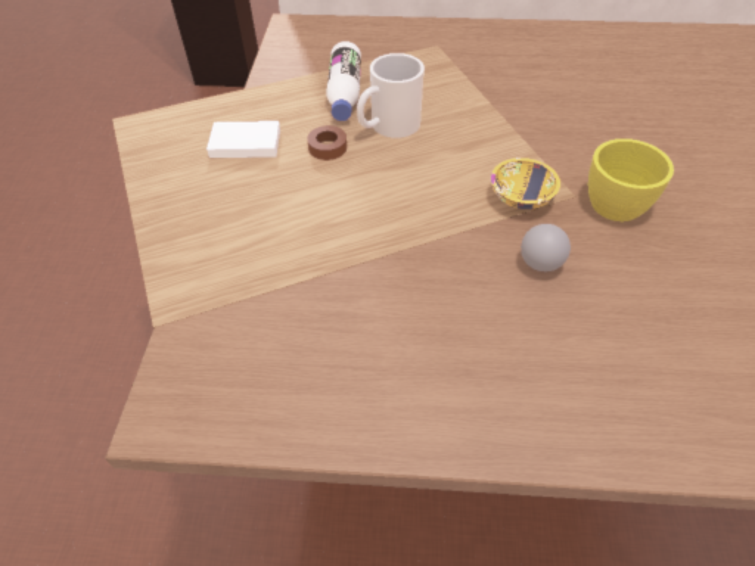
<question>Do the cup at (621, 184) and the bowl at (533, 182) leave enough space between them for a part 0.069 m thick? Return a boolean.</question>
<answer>False</answer>
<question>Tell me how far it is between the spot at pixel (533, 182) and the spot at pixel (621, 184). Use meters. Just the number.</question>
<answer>0.125</answer>
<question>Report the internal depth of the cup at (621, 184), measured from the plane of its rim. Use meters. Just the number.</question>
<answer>0.068</answer>
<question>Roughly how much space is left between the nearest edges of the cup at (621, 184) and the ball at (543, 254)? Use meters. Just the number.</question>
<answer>0.084</answer>
